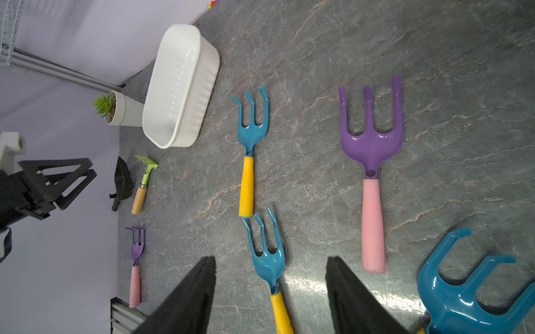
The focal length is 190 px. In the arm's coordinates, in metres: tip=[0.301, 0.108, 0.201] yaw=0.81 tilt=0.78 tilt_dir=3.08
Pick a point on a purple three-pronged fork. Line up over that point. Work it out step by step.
Purple three-pronged fork: at (372, 145)
Spot straight below the gripper: (345, 216)
Error right in the image ≈ 0.037 m
Error up in the image ≈ 0.086 m
Image right, in the arm's axes = (cos(yaw), sin(yaw)) = (cos(0.81), sin(0.81)) = (0.689, 0.724)
Image up, in the arm's axes = (-sin(yaw), cos(yaw)) = (-0.724, 0.689)
Move = error right × image right + error up × image up = 0.037 × (0.689, 0.724) + 0.086 × (-0.724, 0.689) = (-0.037, 0.086) m
Target = tip + move = (0.301, 0.108) + (-0.037, 0.086) = (0.264, 0.194) m
Distance to move = √((-0.037)² + 0.086²) = 0.094 m
Lined up before moving (within 0.02 m)? 0.094 ≥ 0.02, so no
